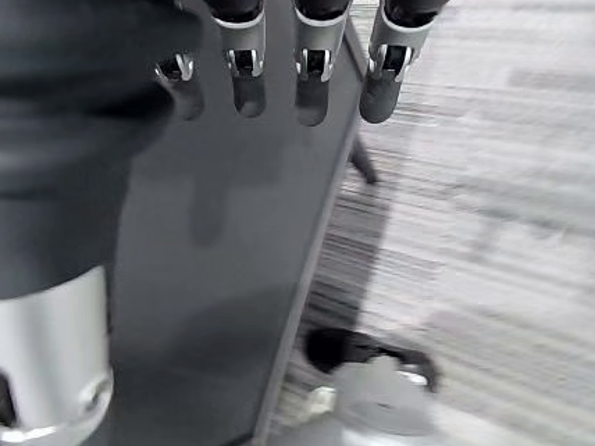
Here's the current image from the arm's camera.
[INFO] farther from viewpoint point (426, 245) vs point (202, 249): Point (426, 245)
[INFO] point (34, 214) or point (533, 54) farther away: Point (533, 54)
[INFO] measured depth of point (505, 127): 64.0 cm
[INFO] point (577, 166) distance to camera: 59.7 cm
